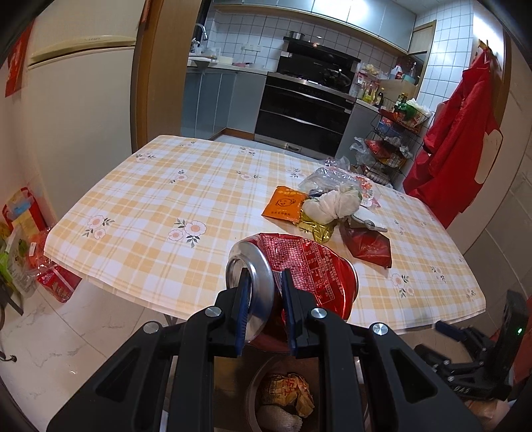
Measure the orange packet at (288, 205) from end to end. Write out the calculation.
Real size ~ 7.5 cm
Edge pixels: (269, 199), (301, 210)
Apparent size = sqrt((301 - 269)**2 + (210 - 199)**2) = 34 px
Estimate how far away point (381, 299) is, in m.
0.312
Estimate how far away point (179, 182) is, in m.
0.445
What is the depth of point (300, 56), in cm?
175.3
